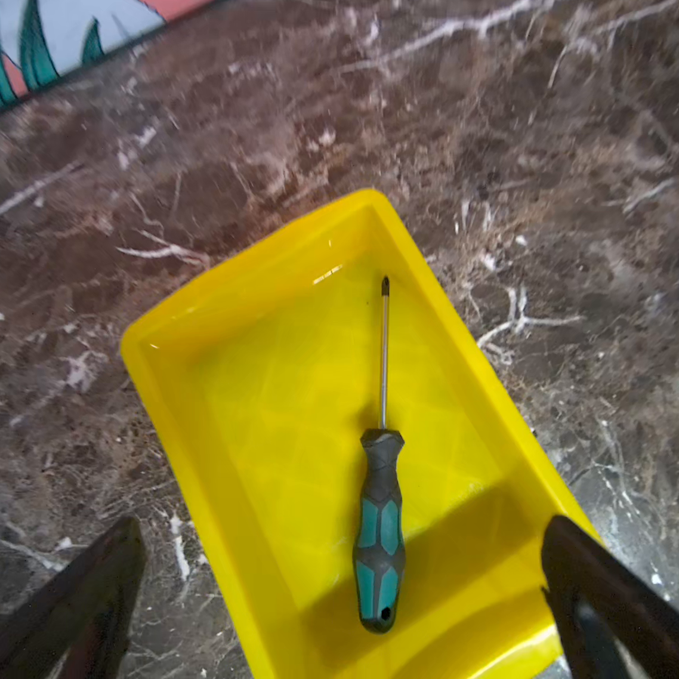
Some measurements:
Relative to the hand, does the screwdriver near (x=382, y=459) fall on the left or right? Format: JSON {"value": "right"}
Alignment to the yellow bin near (x=251, y=269), two components please: lateral and vertical. [cm] No need to be exact. Format: JSON Positive means right and down. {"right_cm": -5, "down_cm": 0}
From the fingertips, how far forward (along the gripper axis) is the screwdriver near (x=382, y=459)? [cm] No need to be exact. Format: JSON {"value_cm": 13}
